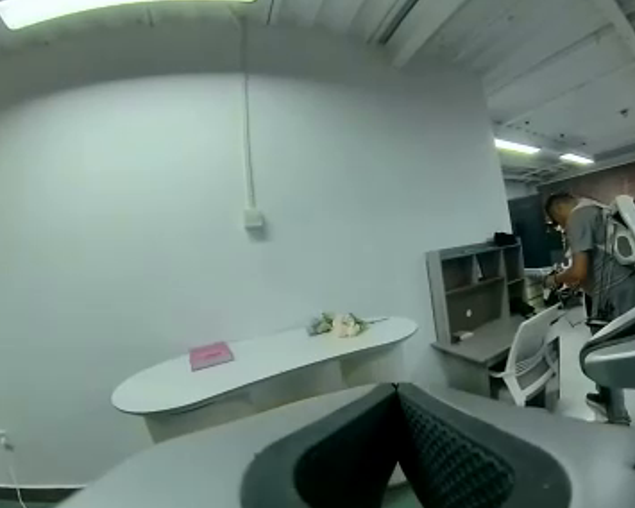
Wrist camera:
Compute the norm of the vector from the table at (x=262, y=365) to point (x=217, y=208).
a. 1.14 metres
b. 0.79 metres
c. 1.63 metres
d. 0.55 metres
Answer: b
How far away does point (x=283, y=399) sit from the point where this was shot?
a. 1.34 metres
b. 2.44 metres
c. 4.46 metres
Answer: a
Answer this for the image: the table at (x=262, y=365) closer to the camera than point (x=347, y=140)?
a. No
b. Yes
Answer: b
closest to cam between point (x=601, y=399) and point (x=510, y=11)?
a. point (x=510, y=11)
b. point (x=601, y=399)
Answer: b
distance point (x=347, y=140) and point (x=356, y=169)
a. 0.36 metres
b. 0.19 metres
c. 0.68 metres
d. 0.10 metres
Answer: b
Would you say point (x=356, y=169) or point (x=217, y=208) is farther from the camera?
a. point (x=356, y=169)
b. point (x=217, y=208)
Answer: a
Estimate depth: point (x=621, y=56).
a. 2.47 metres
b. 1.14 metres
c. 1.68 metres
d. 3.63 metres
Answer: b
